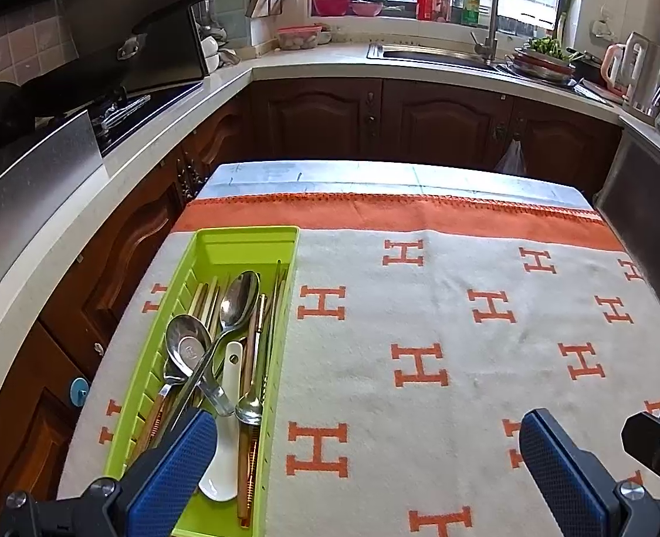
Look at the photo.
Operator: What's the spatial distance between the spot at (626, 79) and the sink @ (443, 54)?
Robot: 67.4cm
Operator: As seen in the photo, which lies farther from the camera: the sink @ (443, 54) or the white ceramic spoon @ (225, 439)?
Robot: the sink
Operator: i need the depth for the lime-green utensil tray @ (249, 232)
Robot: 38.2cm
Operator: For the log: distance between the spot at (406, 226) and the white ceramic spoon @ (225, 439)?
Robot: 32.6cm
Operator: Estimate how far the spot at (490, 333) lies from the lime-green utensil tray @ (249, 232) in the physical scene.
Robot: 26.9cm
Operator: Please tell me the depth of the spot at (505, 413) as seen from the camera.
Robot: 25.8cm
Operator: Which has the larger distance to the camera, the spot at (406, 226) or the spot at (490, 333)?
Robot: the spot at (406, 226)
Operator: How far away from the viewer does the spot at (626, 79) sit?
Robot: 78.2cm
